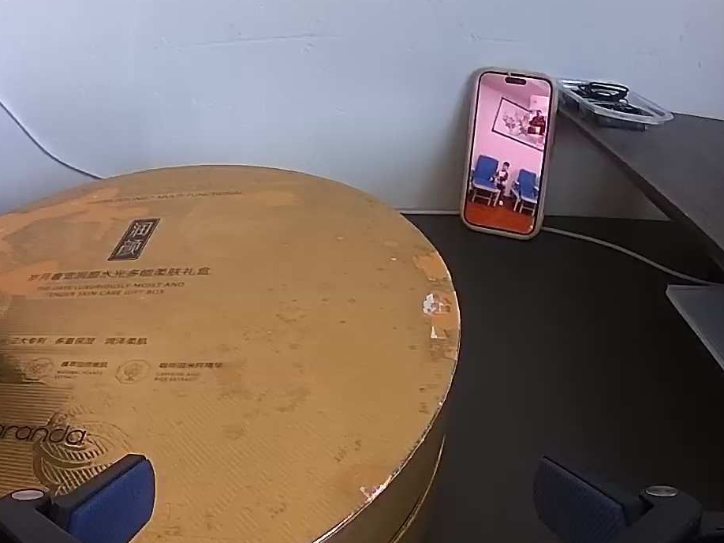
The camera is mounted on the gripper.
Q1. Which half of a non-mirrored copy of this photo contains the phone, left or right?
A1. right

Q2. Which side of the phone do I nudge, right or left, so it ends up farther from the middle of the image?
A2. left

